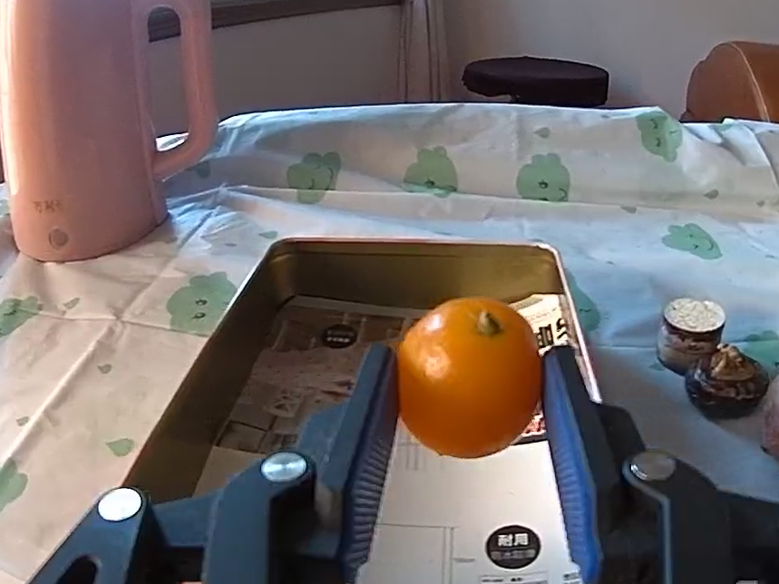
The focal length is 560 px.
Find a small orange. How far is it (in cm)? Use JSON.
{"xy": [472, 372], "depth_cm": 10.8}
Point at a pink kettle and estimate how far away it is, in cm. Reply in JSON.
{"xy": [73, 93], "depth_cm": 31.0}
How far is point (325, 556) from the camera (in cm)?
6.3
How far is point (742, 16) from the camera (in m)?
2.174
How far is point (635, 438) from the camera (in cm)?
8.7
